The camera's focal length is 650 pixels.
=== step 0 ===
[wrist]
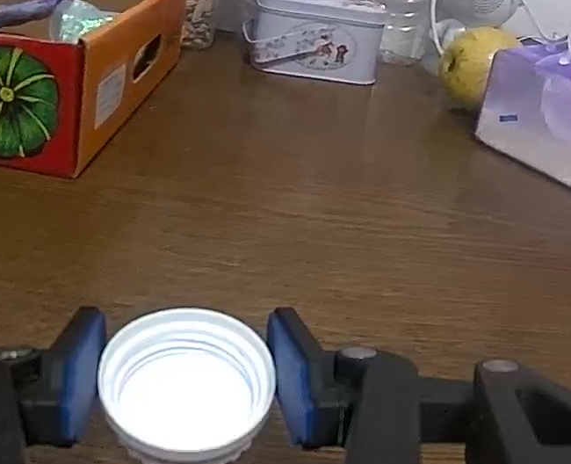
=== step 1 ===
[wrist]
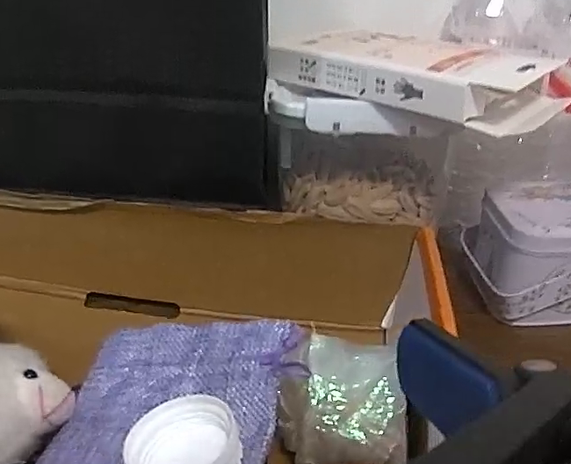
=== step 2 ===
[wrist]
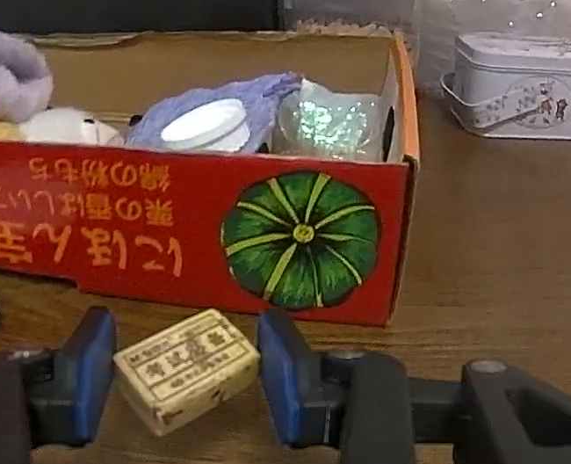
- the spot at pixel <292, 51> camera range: 42.9 centimetres
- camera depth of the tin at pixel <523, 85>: 43.5 centimetres
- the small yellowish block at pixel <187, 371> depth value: 13.7 centimetres
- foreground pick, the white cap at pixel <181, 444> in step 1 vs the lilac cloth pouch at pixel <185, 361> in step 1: the white cap
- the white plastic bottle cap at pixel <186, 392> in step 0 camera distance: 13.1 centimetres
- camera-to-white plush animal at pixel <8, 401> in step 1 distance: 23.9 centimetres
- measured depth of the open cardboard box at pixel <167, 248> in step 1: 36.1 centimetres
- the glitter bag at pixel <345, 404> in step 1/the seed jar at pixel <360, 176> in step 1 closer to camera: the glitter bag
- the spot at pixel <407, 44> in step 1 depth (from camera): 37.7 centimetres
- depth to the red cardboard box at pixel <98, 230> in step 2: 25.2 centimetres
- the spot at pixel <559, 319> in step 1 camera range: 37.9 centimetres
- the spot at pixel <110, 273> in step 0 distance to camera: 25.1 centimetres
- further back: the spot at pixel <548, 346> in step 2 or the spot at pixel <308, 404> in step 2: the spot at pixel <548, 346> in step 2
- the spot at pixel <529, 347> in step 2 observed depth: 24.4 centimetres
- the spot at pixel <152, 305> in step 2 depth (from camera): 26.5 centimetres
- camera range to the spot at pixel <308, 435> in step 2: 10.1 centimetres
